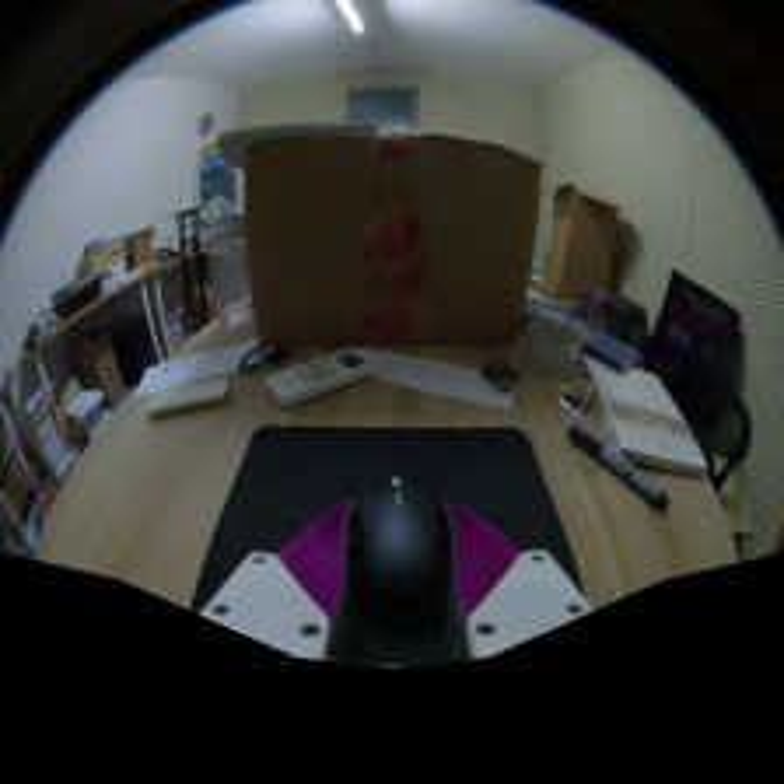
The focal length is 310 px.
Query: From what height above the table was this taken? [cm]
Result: 19.5 cm
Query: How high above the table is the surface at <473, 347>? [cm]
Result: 0.0 cm
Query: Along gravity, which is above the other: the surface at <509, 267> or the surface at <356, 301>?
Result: the surface at <509, 267>
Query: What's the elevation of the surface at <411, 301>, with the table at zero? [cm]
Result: 6.8 cm
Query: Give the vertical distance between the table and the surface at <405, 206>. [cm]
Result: 20.0 cm
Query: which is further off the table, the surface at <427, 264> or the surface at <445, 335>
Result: the surface at <427, 264>
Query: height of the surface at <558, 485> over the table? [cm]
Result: 0.0 cm
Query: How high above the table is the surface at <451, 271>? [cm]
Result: 11.5 cm
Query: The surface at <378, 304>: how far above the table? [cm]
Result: 6.4 cm
